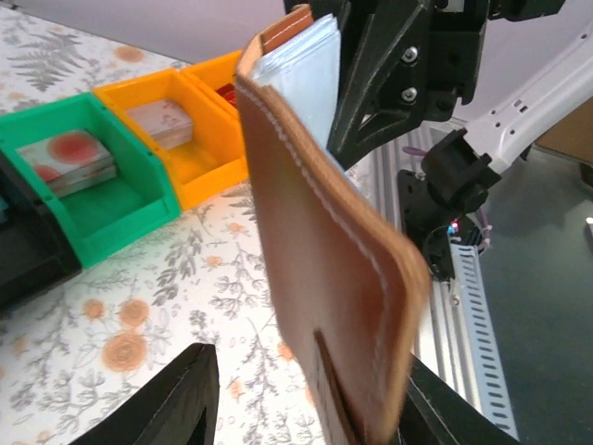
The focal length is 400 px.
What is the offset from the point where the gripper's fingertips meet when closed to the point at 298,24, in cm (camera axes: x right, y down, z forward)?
(0.0, -10.0, 3.7)

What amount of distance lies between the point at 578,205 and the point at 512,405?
1.542ft

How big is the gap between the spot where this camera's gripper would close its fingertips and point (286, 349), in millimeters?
351

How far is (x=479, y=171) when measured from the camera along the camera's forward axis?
471 mm

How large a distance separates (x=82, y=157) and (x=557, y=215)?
76.1 centimetres

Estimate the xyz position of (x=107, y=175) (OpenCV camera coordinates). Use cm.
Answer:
(-23.3, -5.7, 48.7)

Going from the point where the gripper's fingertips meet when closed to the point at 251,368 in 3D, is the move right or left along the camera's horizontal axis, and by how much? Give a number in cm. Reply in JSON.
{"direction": "left", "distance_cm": 4.7}

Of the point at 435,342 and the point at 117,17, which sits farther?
the point at 117,17

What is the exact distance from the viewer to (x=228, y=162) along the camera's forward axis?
547 mm

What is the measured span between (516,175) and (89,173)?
72.1 cm

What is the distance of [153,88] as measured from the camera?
53.1 centimetres

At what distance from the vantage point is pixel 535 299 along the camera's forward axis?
1.889 feet

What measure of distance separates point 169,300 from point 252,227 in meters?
0.143

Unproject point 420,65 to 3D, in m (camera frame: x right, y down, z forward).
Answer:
(0.057, -0.073, 0.186)

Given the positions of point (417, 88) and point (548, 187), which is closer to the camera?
point (417, 88)

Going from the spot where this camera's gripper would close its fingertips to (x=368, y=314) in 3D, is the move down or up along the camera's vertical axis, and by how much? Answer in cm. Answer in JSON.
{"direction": "up", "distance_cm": 2.1}

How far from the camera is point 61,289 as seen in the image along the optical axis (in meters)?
0.402

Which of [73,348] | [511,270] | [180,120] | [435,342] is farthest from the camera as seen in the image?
[511,270]

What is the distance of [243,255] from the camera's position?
19.24 inches

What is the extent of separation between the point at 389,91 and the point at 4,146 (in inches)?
15.26

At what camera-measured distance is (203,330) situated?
41.9 cm

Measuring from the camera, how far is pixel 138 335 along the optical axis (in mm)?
397

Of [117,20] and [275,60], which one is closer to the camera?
[275,60]

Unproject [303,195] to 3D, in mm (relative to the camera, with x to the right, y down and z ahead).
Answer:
(1, -5, 70)

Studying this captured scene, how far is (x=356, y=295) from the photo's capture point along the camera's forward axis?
6.1 centimetres

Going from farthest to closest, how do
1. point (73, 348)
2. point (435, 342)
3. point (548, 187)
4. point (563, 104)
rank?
point (548, 187) > point (435, 342) > point (563, 104) > point (73, 348)

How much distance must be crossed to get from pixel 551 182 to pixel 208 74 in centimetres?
66.8
